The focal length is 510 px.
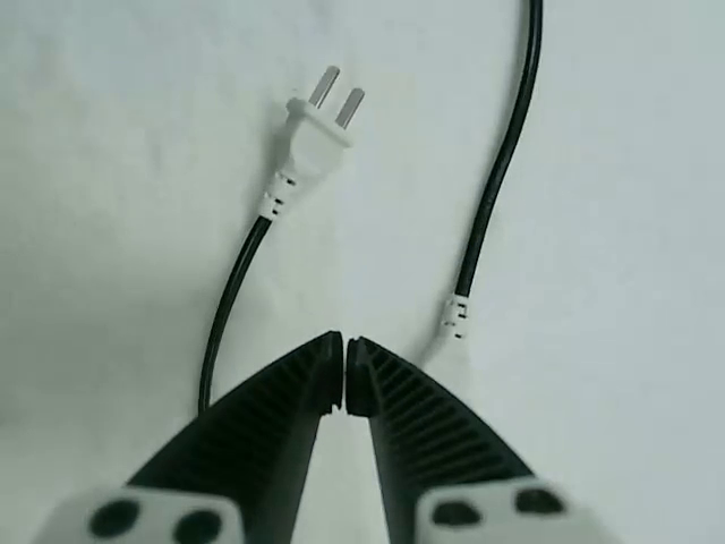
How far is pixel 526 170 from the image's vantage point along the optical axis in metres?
0.198

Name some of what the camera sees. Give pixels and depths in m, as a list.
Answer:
- loose white plug (312,136): 0.169 m

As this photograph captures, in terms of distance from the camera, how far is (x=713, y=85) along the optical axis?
0.210 m

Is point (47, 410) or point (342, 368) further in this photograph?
point (47, 410)

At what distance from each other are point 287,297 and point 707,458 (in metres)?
0.182

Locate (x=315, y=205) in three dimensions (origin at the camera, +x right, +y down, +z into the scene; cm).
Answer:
(-1.4, -2.2, 18.6)

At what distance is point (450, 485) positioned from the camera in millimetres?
78

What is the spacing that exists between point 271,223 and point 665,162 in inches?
6.22

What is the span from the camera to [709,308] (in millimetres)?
208

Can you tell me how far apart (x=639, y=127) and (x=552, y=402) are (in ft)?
0.374

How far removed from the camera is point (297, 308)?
7.26 inches

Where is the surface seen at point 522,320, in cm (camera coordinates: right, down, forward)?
(6.4, 2.1, 19.7)

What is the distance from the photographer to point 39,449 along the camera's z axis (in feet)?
0.562

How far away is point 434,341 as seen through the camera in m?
0.189

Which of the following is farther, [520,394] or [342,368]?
[520,394]

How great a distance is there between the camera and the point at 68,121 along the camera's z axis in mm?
174

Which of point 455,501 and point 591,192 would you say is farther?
point 591,192

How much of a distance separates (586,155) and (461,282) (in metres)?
0.072
